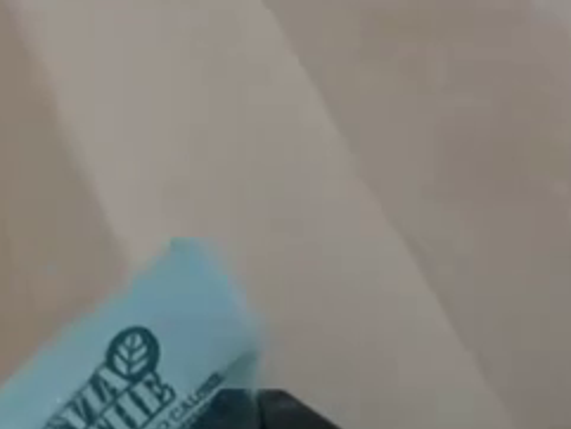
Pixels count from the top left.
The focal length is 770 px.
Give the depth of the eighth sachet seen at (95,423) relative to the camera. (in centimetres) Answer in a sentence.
It's about 11.3 centimeters away.
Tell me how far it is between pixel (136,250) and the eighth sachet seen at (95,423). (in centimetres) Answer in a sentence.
I get 3.4 centimeters.
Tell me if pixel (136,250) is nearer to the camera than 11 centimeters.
No
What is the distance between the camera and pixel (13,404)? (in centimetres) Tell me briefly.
Close to 11.5 centimeters.
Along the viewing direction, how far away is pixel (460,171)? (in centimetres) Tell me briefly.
14.4 centimeters or so.
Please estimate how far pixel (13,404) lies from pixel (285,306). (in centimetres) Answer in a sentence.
My estimate is 4.8 centimeters.
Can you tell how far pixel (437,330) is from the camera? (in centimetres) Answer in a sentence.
Its depth is about 13.0 centimeters.
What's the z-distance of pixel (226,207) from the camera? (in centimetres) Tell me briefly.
Roughly 13.9 centimeters.
